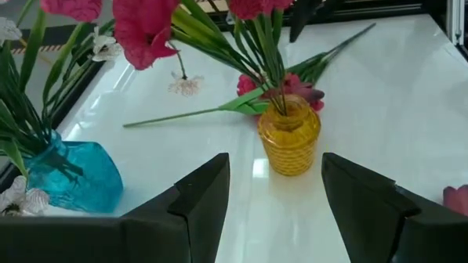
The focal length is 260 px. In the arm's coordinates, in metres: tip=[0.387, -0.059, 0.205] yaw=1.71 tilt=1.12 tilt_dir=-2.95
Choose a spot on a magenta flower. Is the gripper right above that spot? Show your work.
Magenta flower: at (145, 5)
Where the gripper would land: below the picture
Error right in the picture: about -0.035 m
Error up in the picture: about 0.015 m
Picture right, in the arm's axes = (cos(yaw), sin(yaw)) = (cos(1.71), sin(1.71)) = (-0.139, 0.990)
Picture up, in the arm's axes = (-sin(yaw), cos(yaw)) = (-0.990, -0.139)
Move = error right * picture right + error up * picture up = -0.035 * (-0.139, 0.990) + 0.015 * (-0.990, -0.139) = (-0.010, -0.037) m
Target = tip + move = (0.387, -0.059) + (-0.010, -0.037) = (0.377, -0.096) m
Length of the move = sqrt((-0.010)^2 + (-0.037)^2) = 0.038 m
Lined up (within 0.02 m)? 0.038 >= 0.02, so no
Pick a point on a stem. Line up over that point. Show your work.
Stem: at (128, 125)
Where the gripper would land: below the picture
Error right in the picture: about -0.250 m
Error up in the picture: about 0.241 m
Picture right, in the arm's axes = (cos(yaw), sin(yaw)) = (cos(1.71), sin(1.71)) = (-0.139, 0.990)
Picture up, in the arm's axes = (-sin(yaw), cos(yaw)) = (-0.990, -0.139)
Move = error right * picture right + error up * picture up = -0.250 * (-0.139, 0.990) + 0.241 * (-0.990, -0.139) = (-0.204, -0.281) m
Target = tip + move = (0.387, -0.059) + (-0.204, -0.281) = (0.183, -0.340) m
Length of the move = sqrt((-0.204)^2 + (-0.281)^2) = 0.347 m
Lined up to begin with (within 0.02 m)? 0.347 >= 0.02, so no
